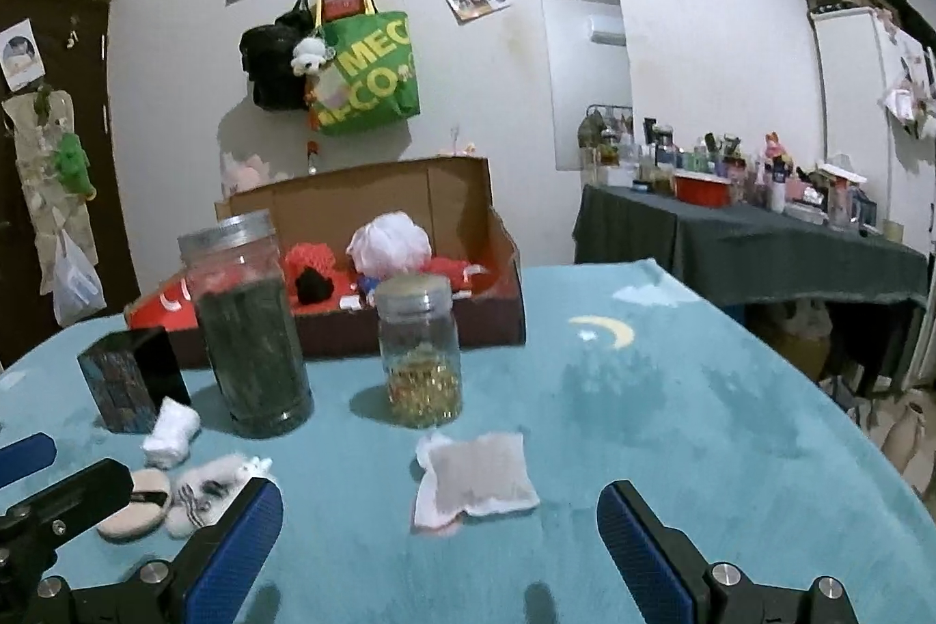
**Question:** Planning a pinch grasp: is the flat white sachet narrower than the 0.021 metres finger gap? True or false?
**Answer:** False.

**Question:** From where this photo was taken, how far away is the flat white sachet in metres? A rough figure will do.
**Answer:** Roughly 0.18 metres.

